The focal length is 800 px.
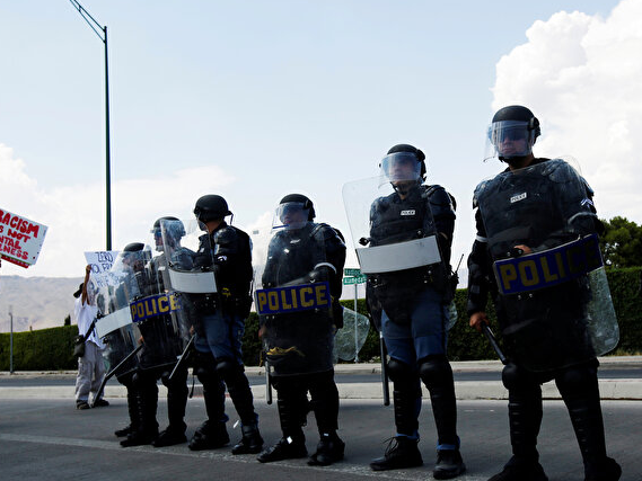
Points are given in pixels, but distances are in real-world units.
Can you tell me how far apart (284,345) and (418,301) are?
1.27 metres

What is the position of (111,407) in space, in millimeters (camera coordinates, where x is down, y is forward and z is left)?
(2407, 11913, 3008)

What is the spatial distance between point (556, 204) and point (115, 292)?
5.08 metres

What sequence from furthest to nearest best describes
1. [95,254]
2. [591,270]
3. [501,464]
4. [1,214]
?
[1,214]
[95,254]
[501,464]
[591,270]

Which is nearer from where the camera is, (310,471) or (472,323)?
(472,323)

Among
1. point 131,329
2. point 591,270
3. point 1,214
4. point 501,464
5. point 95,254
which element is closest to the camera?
point 591,270

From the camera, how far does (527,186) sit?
13.1 ft

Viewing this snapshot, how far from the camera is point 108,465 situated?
6.18 m

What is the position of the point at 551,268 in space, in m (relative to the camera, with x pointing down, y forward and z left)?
(0.14, 3.84, -1.12)

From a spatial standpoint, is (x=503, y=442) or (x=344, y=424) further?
(x=344, y=424)

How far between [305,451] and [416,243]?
1.97 m

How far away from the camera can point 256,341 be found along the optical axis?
74.5 ft

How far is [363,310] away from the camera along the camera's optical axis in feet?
66.3

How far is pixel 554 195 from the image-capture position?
3.92 m

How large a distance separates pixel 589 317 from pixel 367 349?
1745 centimetres

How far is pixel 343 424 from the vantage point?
7.84 meters

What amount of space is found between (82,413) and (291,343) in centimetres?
631

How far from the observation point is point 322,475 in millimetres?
5061

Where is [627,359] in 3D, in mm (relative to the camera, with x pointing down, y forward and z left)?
(2343, 15267, -5991)

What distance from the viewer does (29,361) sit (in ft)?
99.7

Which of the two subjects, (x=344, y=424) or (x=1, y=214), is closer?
(x=344, y=424)

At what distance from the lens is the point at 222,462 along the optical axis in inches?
233

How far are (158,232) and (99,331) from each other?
58.1 inches
